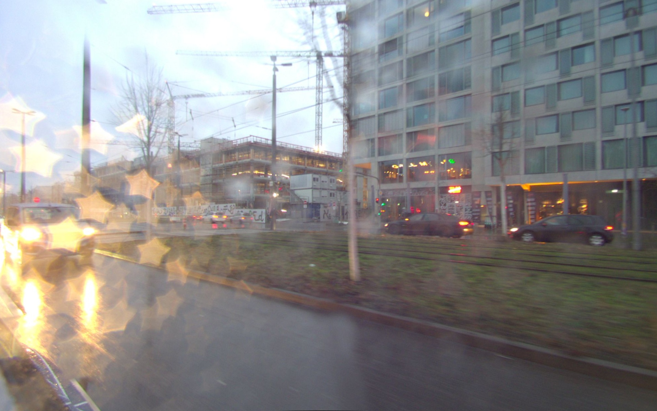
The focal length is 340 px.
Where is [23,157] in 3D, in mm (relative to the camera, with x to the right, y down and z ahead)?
(-33427, -5071, 38054)

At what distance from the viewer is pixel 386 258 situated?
9538 millimetres

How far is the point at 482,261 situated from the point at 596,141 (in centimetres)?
2872

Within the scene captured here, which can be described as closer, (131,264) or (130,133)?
(131,264)

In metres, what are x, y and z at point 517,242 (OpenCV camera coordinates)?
(8.23, 1.57, 14.51)

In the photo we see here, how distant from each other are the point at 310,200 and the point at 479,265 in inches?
2251

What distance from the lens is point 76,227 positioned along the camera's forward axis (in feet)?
35.6

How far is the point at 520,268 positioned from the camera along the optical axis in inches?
309

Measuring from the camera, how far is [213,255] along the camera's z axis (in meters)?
10.9

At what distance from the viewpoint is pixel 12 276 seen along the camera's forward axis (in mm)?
9776

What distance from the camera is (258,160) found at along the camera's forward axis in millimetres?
75038

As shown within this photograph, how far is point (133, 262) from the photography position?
973cm

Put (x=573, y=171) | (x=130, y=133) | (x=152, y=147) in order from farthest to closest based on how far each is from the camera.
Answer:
(x=573, y=171) > (x=152, y=147) > (x=130, y=133)

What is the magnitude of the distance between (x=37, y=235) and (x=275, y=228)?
52.7 ft

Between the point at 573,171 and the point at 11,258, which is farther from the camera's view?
the point at 573,171

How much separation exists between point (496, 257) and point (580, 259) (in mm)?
2047

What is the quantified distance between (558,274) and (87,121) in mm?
19989

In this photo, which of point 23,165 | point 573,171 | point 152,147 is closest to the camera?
point 152,147

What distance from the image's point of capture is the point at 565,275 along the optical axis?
22.5 ft

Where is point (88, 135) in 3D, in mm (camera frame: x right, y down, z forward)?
(-11660, -3310, 16917)

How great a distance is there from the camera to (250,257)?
35.3ft

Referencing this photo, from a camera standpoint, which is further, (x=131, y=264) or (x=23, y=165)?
(x=23, y=165)

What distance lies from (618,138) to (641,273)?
2838 centimetres
